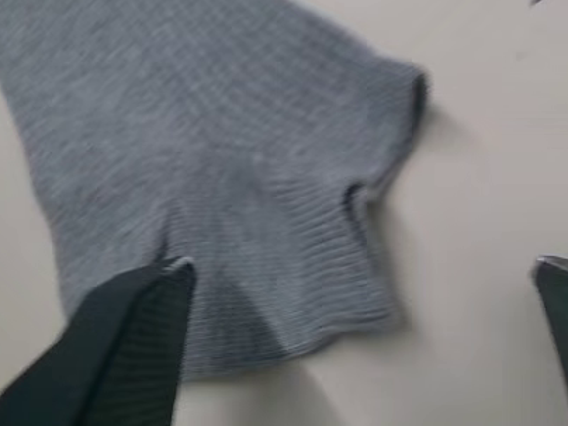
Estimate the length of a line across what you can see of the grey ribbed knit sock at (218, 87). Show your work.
Actual span: about 8.7 cm
Endpoints: (28, 159), (351, 38)
Apparent span = sqrt((351 - 28)^2 + (159 - 38)^2) = 345 px
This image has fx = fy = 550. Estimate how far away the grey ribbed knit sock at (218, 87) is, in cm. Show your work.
Distance from the camera = focal length * actual span / apparent span = 550 * 8.7 / 345 = 13.9 cm
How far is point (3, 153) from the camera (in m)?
0.144
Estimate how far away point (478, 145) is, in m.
0.113
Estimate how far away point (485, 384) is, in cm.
9.6
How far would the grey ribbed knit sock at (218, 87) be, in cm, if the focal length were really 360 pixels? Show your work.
Distance from the camera = focal length * actual span / apparent span = 360 * 8.7 / 345 = 9.1 cm
